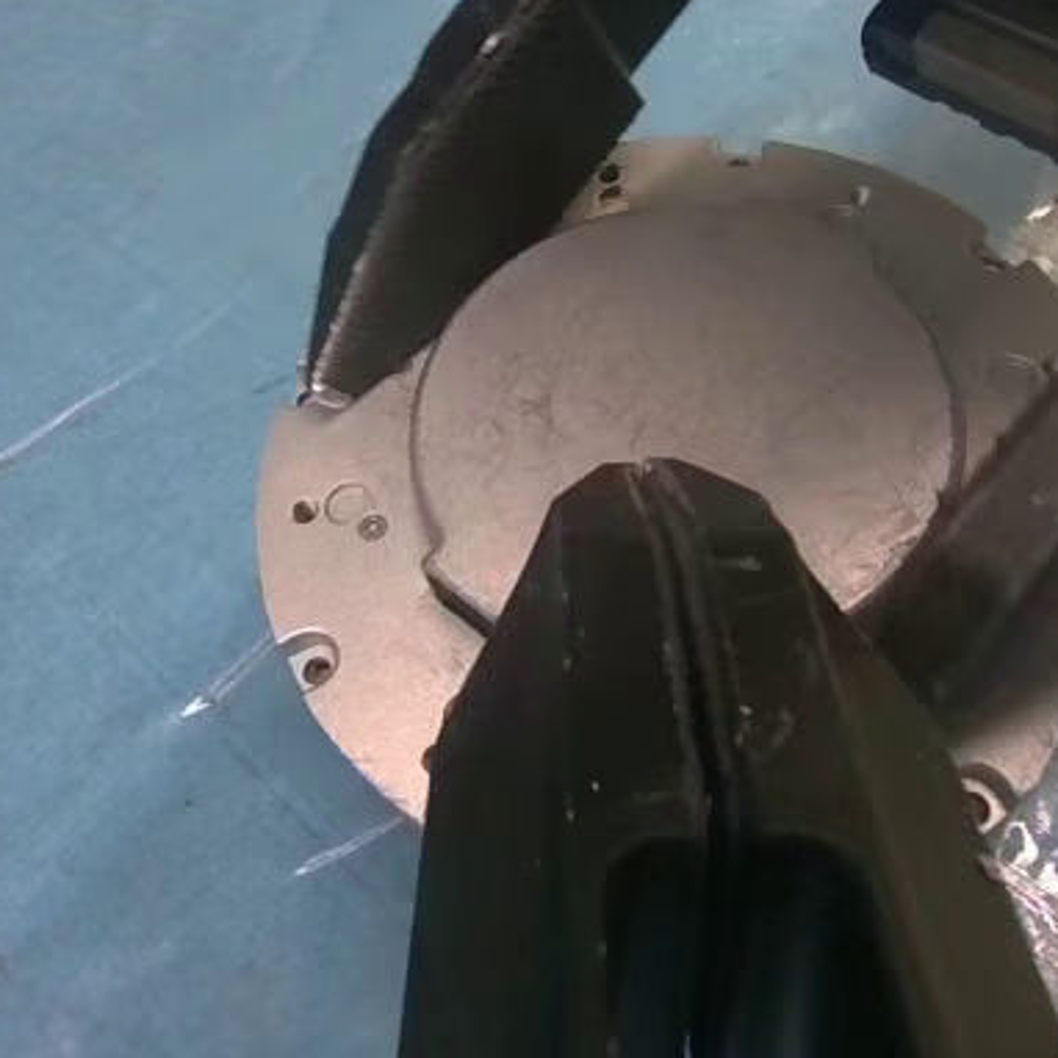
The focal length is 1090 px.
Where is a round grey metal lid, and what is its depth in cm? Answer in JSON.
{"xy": [785, 322], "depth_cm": 11.7}
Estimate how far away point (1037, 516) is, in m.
0.08
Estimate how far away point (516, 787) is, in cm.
6.2
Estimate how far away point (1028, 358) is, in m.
0.11
